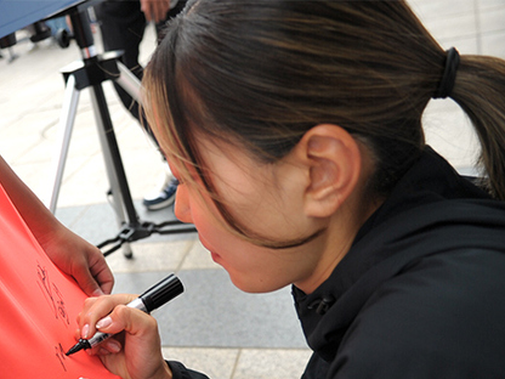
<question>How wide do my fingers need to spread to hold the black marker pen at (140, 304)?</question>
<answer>17 millimetres.</answer>
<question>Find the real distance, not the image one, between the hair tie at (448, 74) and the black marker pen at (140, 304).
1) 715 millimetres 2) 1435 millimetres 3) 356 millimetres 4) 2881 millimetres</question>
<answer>3)</answer>
